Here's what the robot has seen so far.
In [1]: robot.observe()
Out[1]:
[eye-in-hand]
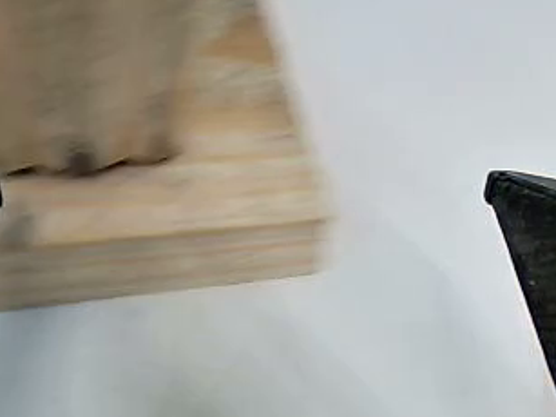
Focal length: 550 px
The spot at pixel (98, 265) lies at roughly 12.1 cm from the camera.
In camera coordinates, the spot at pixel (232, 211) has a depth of 12.5 cm.
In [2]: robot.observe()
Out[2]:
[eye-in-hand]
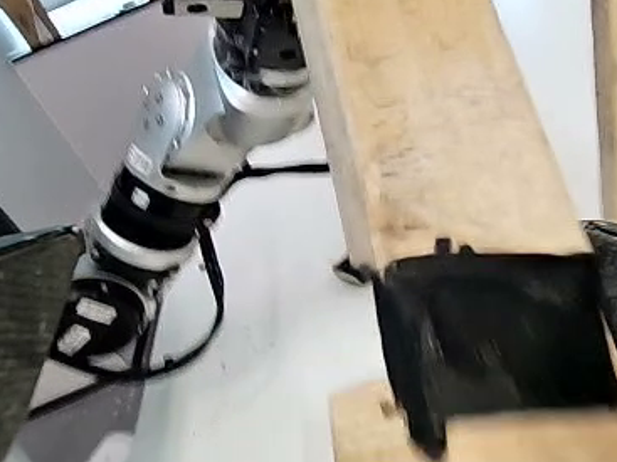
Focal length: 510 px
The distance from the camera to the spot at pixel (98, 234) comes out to 31.6 cm.
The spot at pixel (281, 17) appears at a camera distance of 18.5 cm.
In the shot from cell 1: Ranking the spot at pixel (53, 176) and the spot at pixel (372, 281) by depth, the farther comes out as the spot at pixel (372, 281).
